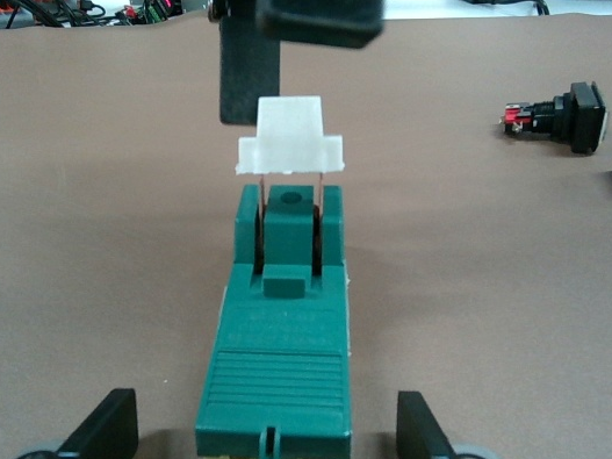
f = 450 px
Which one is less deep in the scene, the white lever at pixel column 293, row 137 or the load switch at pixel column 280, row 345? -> load switch
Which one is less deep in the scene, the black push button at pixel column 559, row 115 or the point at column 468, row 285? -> point at column 468, row 285
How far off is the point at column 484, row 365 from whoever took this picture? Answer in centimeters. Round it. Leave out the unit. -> 17
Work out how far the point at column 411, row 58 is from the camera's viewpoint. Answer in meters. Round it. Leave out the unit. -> 0.49
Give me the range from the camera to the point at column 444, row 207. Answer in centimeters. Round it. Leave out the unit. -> 26
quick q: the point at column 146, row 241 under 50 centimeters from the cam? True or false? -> true
